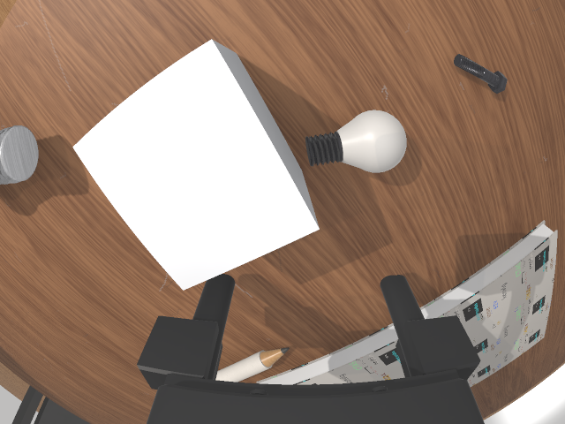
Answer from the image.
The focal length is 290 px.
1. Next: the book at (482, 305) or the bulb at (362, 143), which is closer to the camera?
The bulb.
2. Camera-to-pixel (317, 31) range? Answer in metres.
0.095m.
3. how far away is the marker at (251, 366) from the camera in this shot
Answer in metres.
0.168m.
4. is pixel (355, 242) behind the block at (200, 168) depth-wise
Yep.
